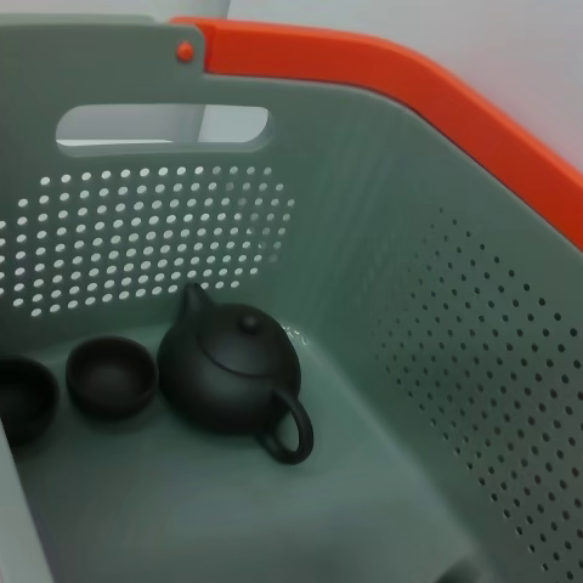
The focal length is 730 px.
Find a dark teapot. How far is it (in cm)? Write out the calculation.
Location: (230, 371)
Edges: (163, 339), (297, 397)
Apparent size = √((297 - 163)² + (397 - 339)²) = 146 px
Actual size ≈ 8.1 cm
Distance from the camera = focal length × actual size / apparent size = 730 × 8.1 / 146 = 40.5 cm
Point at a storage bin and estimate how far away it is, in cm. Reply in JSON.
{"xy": [448, 276], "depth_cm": 38.7}
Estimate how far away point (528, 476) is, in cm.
36.4
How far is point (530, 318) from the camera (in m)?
0.35
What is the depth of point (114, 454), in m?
0.38
